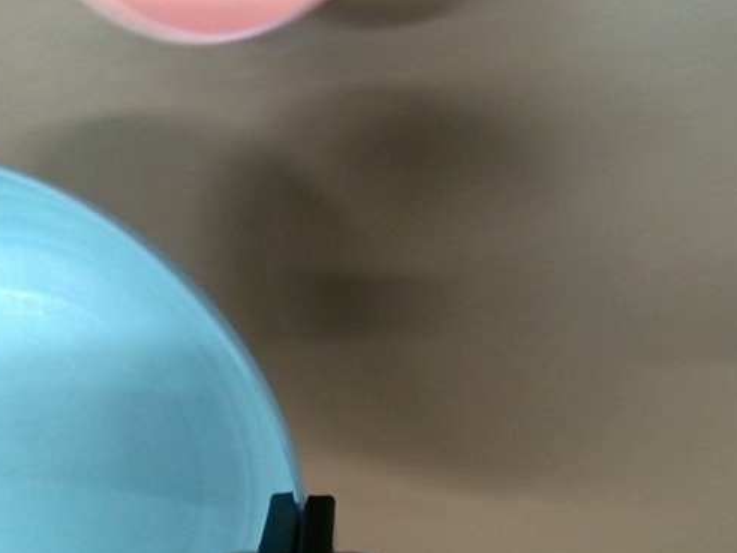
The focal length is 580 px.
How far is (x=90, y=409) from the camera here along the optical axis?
176mm

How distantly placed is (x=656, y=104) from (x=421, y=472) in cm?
20.7

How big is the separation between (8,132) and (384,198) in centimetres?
20.0

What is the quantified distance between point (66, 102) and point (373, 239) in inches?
6.38

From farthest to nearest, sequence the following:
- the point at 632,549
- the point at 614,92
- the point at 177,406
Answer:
the point at 632,549
the point at 614,92
the point at 177,406

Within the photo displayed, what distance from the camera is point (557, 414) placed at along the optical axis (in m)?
0.272

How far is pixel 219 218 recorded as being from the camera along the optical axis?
0.279 metres

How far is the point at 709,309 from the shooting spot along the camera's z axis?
0.768ft

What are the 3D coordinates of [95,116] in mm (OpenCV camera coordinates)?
(-131, -76, 274)

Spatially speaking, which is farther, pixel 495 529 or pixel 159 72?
pixel 495 529

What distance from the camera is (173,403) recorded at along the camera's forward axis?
0.172 meters

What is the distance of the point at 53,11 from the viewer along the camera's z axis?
0.257 metres

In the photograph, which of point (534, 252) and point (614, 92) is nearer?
point (614, 92)

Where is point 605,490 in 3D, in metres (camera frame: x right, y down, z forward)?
(0.116, 0.105, 0.282)

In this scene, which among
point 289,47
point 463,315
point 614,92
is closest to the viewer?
point 614,92

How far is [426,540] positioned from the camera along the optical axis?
328 mm

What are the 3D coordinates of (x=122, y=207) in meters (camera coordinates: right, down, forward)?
(-0.126, -0.035, 0.292)

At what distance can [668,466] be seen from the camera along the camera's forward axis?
267 millimetres

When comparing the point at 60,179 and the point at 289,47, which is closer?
the point at 289,47

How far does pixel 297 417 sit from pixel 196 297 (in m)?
0.187

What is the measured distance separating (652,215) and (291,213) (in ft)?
0.490

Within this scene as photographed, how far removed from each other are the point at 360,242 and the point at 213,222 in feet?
0.245

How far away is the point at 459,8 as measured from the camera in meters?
0.215
